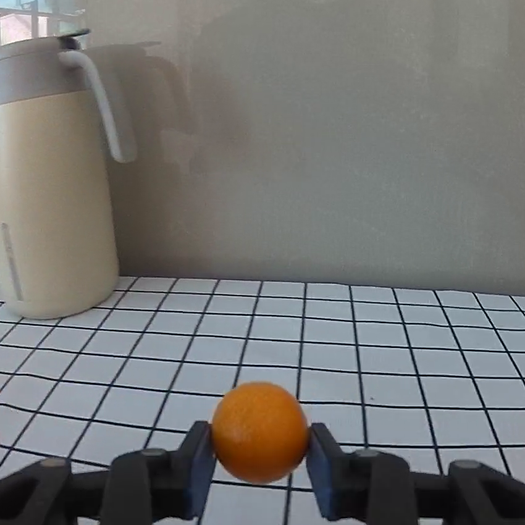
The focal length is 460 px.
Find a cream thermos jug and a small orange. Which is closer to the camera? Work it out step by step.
Cream thermos jug: pixel (50, 109), depth: about 34.7 cm
Small orange: pixel (259, 433), depth: about 13.3 cm
Compare the depths: 13.3 < 34.7
Answer: small orange
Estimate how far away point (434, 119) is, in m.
0.416
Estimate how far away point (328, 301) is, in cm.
45.6
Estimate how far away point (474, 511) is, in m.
0.069
